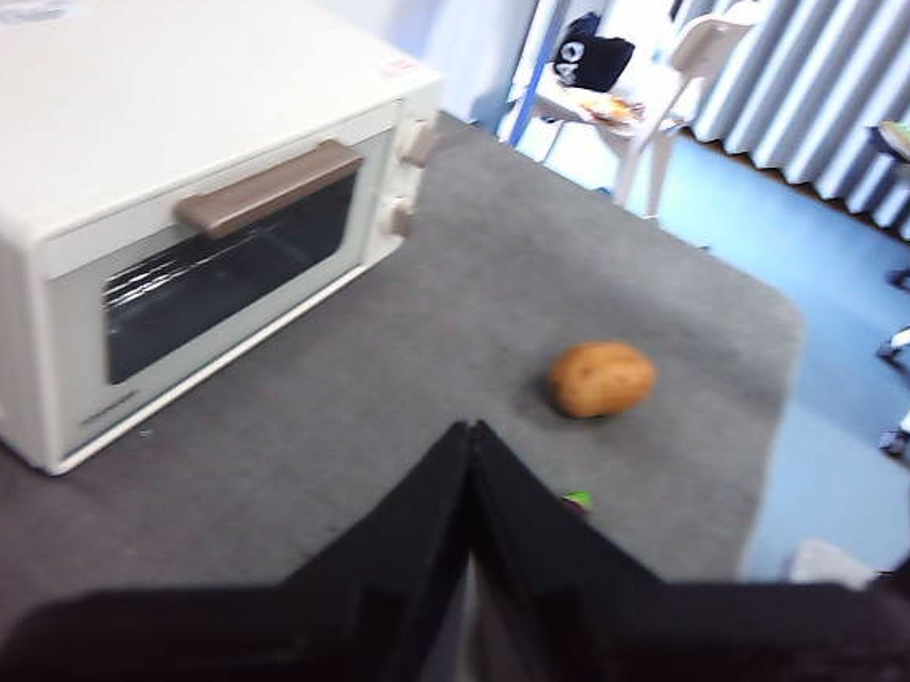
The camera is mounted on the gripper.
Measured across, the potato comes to 6 centimetres.
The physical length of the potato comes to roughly 10 centimetres.
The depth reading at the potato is 59 centimetres.
